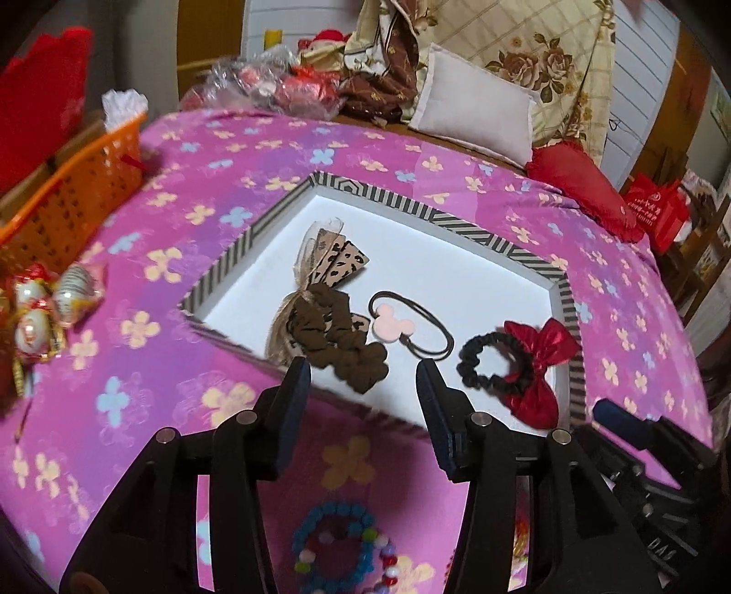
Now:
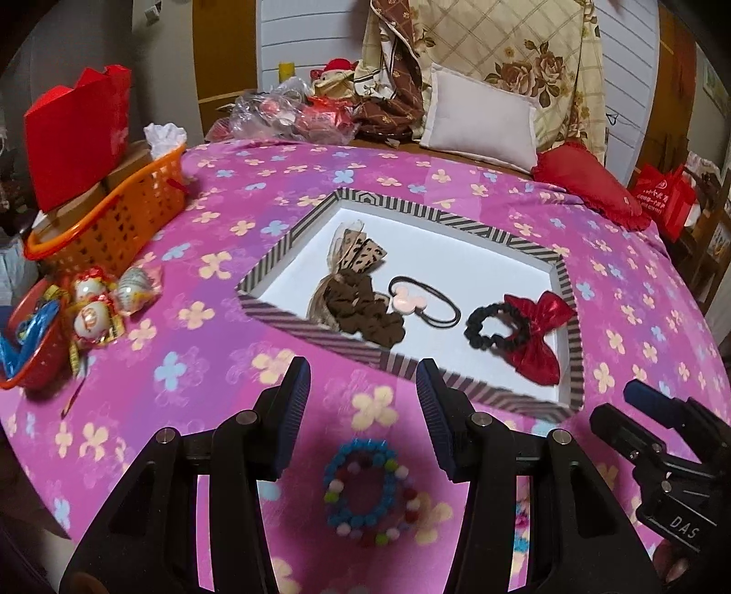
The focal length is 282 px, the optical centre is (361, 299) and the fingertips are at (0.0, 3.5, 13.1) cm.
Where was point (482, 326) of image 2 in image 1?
[478, 360]
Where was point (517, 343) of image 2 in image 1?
[520, 387]
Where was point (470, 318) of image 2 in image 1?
[465, 350]
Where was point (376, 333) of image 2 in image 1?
[353, 373]
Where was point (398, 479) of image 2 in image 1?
[376, 547]
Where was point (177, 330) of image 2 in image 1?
[119, 347]
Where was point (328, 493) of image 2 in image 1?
[298, 563]
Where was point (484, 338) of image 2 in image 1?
[480, 378]
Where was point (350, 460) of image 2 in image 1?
[322, 529]
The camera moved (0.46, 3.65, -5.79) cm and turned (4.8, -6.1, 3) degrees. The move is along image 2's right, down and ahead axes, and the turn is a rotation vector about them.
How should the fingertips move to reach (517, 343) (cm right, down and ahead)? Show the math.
In image 1: (520, 387)
Lens distortion: too large to triangulate
Estimated depth ≈ 23.0 cm
Right of the camera ≈ 14.4 cm
Down from the camera ≈ 4.1 cm
Offset = (right, down, depth) - fingertips = (14.4, 4.1, 23.0) - (0.0, 3.5, 13.1) = (14.4, 0.6, 9.9) cm
If I closed now, would that point be between the fingertips? no
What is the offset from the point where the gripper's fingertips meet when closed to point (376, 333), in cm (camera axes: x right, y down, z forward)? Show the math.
In image 1: (353, 373)
Lens distortion: small
Corrected for the turn = (353, 373) rotated by (-4.8, 6.1, -3) degrees = (388, 399)
Shift in y = 399 - 333 = 66 px
Pixels from centre = 399 - 299 = 100 px
Depth = (focal length × move down - pixels from centre × move ahead) / shift = (282 × 3.65 - 100 × (-5.79)) / 66 = (1029.3 - (-579)) / 66 = 1608.3 / 66 = 24.4 cm
Right of the camera = (x - centre x) × depth / focal length = (376 - 361) × 24.4 / 282 = 1.3 cm
Down from the camera = (y - centre y) × depth / focal length = (333 - 299) × 24.4 / 282 = 2.9 cm
Offset = (right, down, depth) - fingertips = (1.3, 2.9, 24.4) - (0.0, 3.5, 13.1) = (1.3, -0.6, 11.3) cm
If I closed now, would that point be between the fingertips? no
